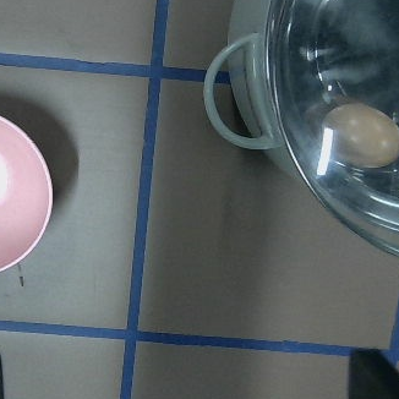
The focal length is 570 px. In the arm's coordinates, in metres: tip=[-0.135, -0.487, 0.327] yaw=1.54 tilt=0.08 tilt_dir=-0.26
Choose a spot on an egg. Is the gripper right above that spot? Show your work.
Egg: pixel (362, 134)
Where the gripper would land: (149, 157)
Offset right in the picture ~ 0.150 m
Offset up in the picture ~ 0.031 m
Picture right, in the arm's axes = (cos(yaw), sin(yaw)) = (cos(1.54), sin(1.54)) = (0.031, 1.000)
Picture up, in the arm's axes = (-sin(yaw), cos(yaw)) = (-1.000, 0.031)
Move = offset right * picture right + offset up * picture up = 0.150 * (0.031, 1.000) + 0.031 * (-1.000, 0.031) = (-0.026, 0.151) m
Target = tip + move = (-0.135, -0.487) + (-0.026, 0.151) = (-0.161, -0.336) m
Distance to move = sqrt((-0.026)**2 + 0.151**2) = 0.153 m
Lined up (within 0.02 m)? 0.153 >= 0.02, so no
